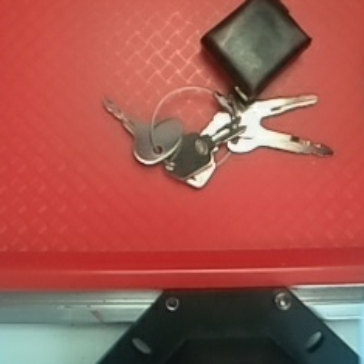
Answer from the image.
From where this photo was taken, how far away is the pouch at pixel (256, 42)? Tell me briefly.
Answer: 28 cm or so.
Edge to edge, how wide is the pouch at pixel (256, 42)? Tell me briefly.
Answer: 5 cm wide.
